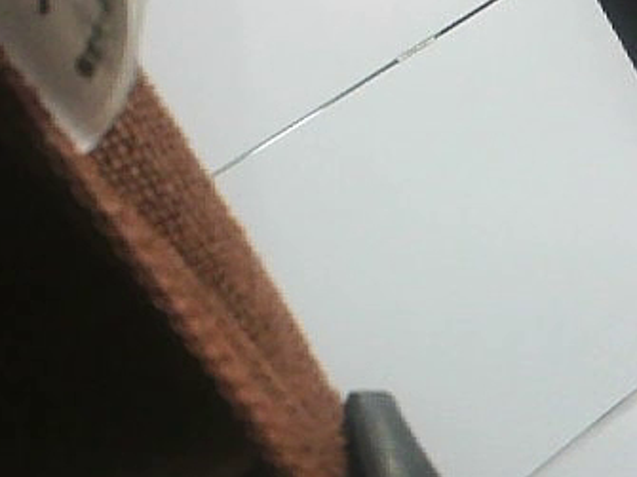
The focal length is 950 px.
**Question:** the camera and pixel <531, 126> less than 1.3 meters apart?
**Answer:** Yep.

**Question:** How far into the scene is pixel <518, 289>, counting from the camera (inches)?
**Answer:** ~29.4 inches.

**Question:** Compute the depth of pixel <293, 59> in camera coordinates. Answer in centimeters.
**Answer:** ~67.8 centimeters.

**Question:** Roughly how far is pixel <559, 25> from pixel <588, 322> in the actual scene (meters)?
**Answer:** ~0.241 meters.

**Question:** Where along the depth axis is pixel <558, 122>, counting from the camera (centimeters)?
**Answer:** ~75.6 centimeters.

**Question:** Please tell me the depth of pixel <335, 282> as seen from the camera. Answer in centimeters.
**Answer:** ~68.8 centimeters.

